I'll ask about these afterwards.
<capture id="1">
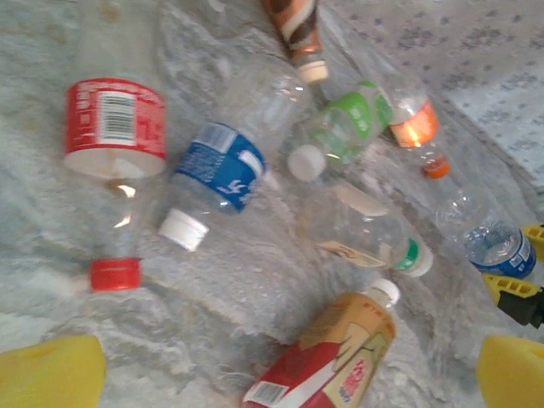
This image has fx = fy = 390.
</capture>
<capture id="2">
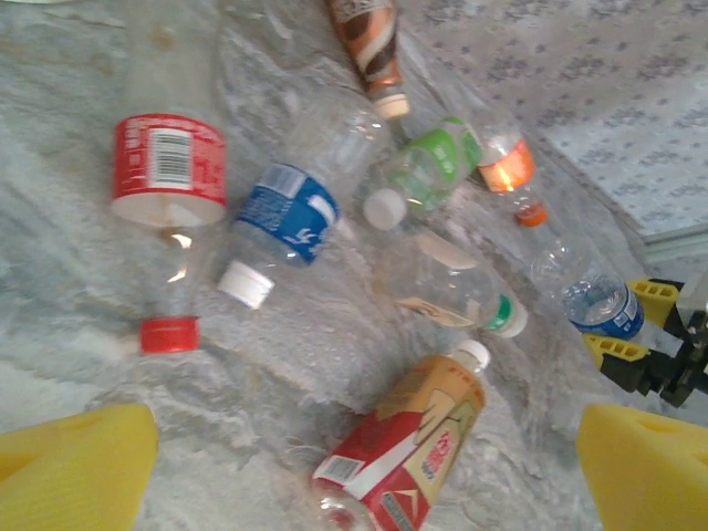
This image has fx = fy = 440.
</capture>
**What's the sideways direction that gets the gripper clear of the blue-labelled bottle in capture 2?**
left

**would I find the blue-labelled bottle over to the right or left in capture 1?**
right

